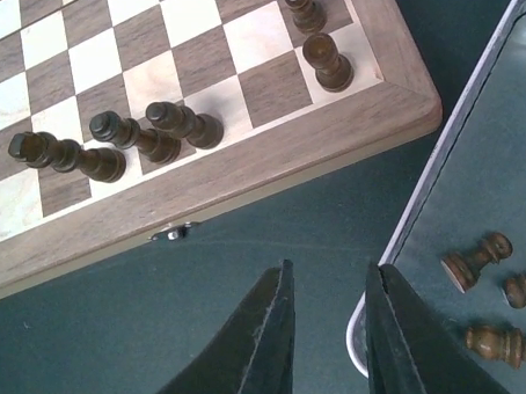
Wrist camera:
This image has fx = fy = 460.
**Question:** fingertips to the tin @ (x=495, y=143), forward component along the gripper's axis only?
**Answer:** 109 millimeters

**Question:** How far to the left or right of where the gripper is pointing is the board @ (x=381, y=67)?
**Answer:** 24 millimeters to the right

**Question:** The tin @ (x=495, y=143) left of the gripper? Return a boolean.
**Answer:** false

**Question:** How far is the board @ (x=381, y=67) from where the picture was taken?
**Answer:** 201 millimeters

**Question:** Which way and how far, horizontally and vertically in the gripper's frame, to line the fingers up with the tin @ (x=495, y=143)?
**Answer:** 75 millimeters to the right, 20 millimeters down

